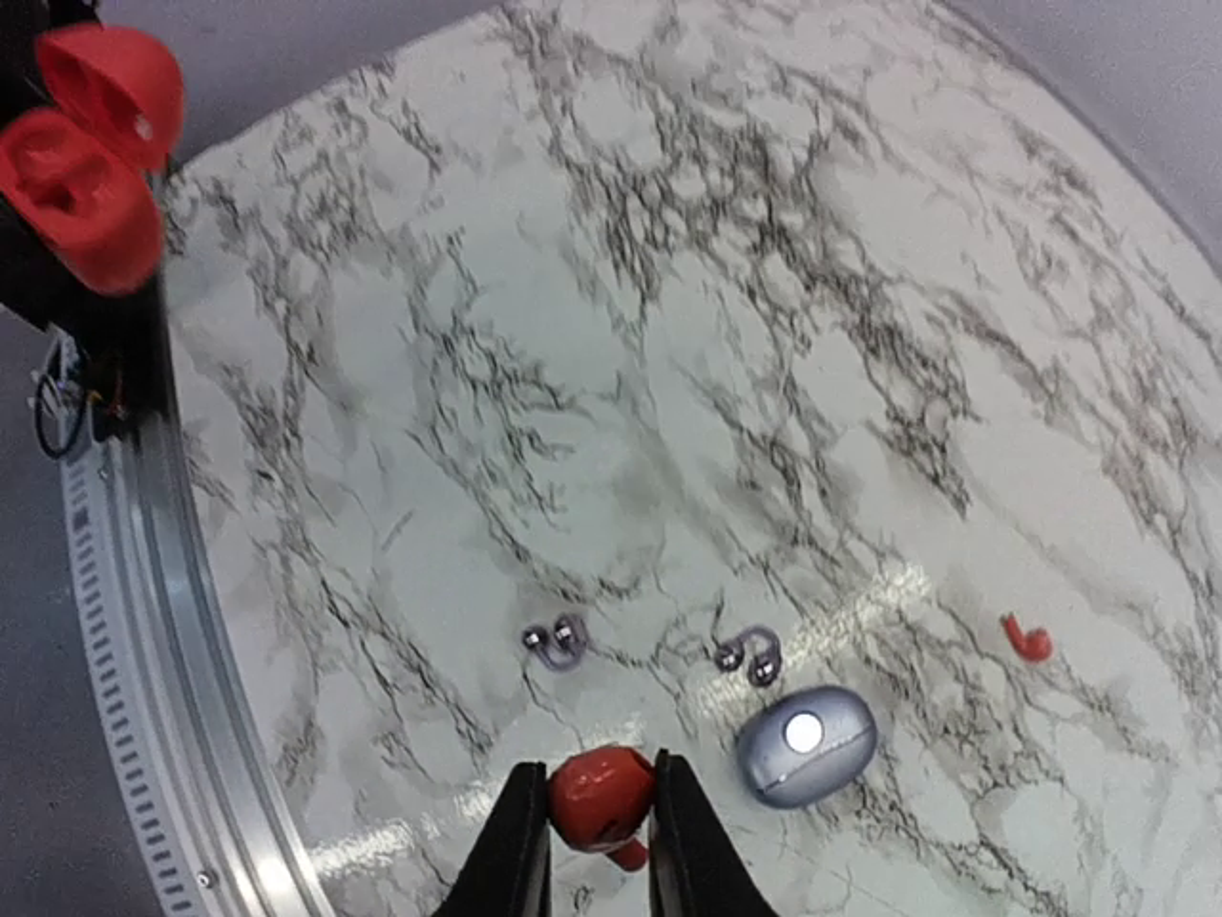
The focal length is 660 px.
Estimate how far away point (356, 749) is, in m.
0.295
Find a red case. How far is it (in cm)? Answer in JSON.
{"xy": [79, 157], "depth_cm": 8.6}
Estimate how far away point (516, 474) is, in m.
0.336
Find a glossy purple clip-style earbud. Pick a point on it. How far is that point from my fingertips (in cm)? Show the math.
Where the fingertips would meet: at (602, 788), depth ~ 9.4 cm
Glossy purple clip-style earbud: at (562, 644), depth ~ 30.2 cm
Forward = object depth - fingertip depth = 30.2 - 9.4 = 20.8 cm
Right of the fingertips ~ -1.7 cm
Down from the fingertips ~ 3.8 cm
Distance = sqrt(forward**2 + right**2 + down**2) = sqrt(20.8**2 + (-1.7)**2 + 3.8**2) = 21.2 cm
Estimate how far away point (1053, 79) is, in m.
0.408
